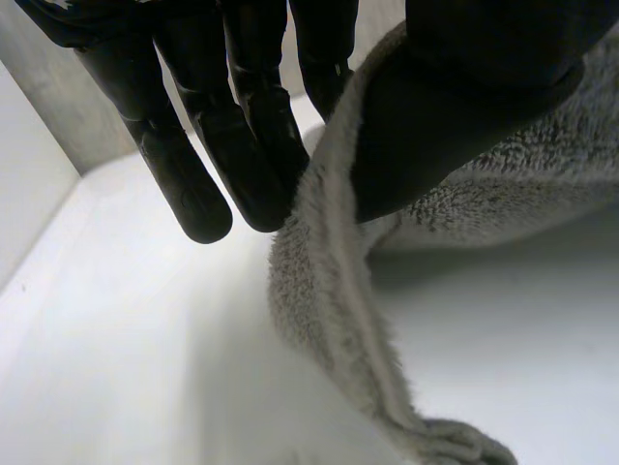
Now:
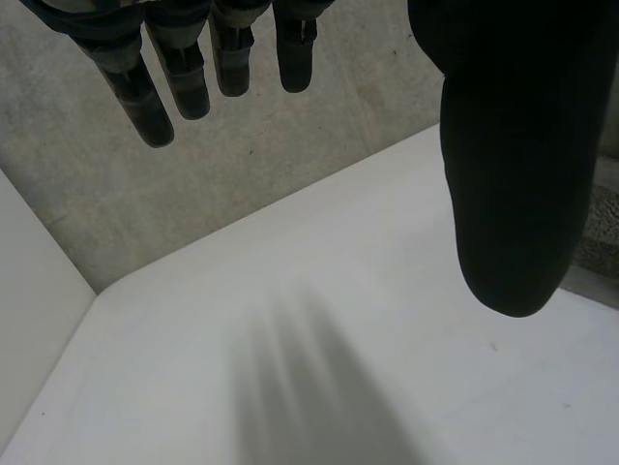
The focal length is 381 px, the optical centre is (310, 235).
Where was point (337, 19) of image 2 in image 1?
out of view
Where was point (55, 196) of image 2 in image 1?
[34, 57]
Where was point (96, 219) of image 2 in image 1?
[82, 92]
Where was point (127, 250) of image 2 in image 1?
[115, 132]
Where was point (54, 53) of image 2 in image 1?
out of view
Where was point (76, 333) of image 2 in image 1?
[59, 213]
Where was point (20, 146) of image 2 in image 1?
out of view
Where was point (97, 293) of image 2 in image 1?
[81, 174]
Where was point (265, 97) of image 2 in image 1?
out of view
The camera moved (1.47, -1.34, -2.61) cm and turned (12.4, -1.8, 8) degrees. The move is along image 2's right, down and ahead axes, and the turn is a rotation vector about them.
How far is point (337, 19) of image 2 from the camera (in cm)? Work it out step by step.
In image 1: out of view, so can't triangulate
Depth by eye: about 63.7 cm
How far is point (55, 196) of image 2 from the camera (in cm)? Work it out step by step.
In image 1: (34, 57)
Lens distortion: small
With the camera's turn undone = (34, 57) rotated by (-12.4, 1.8, -8) degrees = (53, 187)
Disparity in y = 187 - 196 = -9 px, too small to triangulate
Depth by eye: about 61.9 cm
